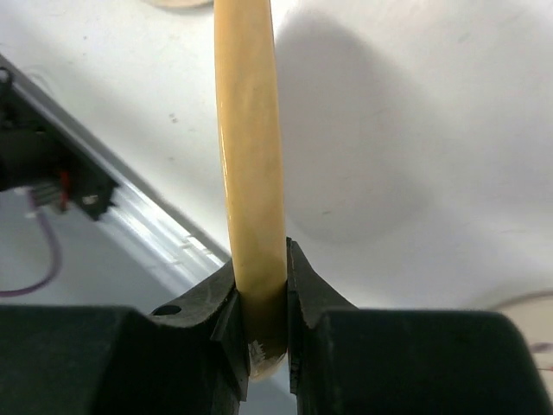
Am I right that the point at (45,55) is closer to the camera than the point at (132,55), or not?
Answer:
No
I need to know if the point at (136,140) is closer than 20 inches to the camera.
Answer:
Yes
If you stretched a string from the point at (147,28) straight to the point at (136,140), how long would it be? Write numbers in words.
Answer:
Four inches
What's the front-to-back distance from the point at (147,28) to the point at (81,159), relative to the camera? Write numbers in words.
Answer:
Three inches
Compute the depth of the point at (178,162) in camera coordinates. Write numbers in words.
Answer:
Thirteen inches
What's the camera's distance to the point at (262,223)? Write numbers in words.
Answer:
Three inches
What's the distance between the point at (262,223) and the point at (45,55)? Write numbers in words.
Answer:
Sixteen inches
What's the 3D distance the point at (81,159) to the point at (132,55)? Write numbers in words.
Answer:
Five inches
